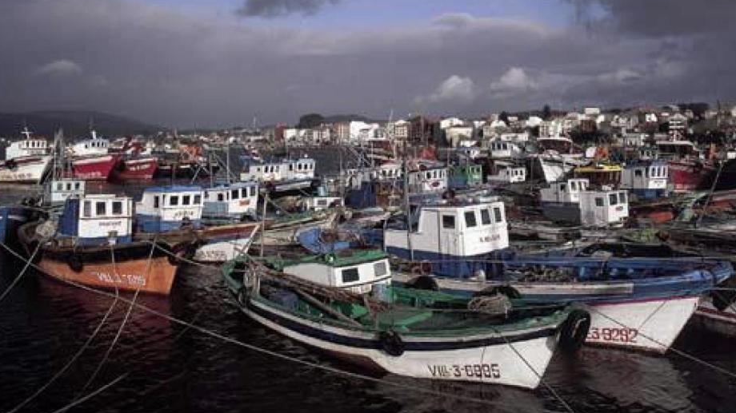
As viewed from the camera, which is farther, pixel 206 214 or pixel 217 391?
pixel 206 214

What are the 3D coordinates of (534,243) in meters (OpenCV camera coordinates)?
(7.31, 1.62, 28.54)

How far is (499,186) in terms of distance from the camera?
186 ft

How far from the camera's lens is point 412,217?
88.2ft

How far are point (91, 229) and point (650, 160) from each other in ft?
130

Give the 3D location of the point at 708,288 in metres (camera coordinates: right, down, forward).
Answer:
(10.32, 2.50, 19.69)

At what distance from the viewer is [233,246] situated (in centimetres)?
3280

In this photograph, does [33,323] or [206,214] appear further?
[206,214]

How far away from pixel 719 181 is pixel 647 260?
46085 mm

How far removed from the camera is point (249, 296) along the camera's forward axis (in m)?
22.4

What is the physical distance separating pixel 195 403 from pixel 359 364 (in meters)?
4.72

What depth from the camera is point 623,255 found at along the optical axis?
2597 cm

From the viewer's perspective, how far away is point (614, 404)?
17.3 metres

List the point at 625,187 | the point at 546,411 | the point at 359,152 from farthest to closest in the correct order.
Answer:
1. the point at 359,152
2. the point at 625,187
3. the point at 546,411

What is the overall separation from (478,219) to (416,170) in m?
25.0

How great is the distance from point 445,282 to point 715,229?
53.2ft

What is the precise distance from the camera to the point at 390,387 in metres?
18.0

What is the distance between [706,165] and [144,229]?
175ft

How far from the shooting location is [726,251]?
26.3m

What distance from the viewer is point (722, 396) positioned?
17849 millimetres

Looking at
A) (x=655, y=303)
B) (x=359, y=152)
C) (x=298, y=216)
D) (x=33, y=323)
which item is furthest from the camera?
(x=359, y=152)

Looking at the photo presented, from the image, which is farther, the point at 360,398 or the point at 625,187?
the point at 625,187

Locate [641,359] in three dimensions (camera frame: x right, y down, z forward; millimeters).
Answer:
(8510, 4759, 20258)
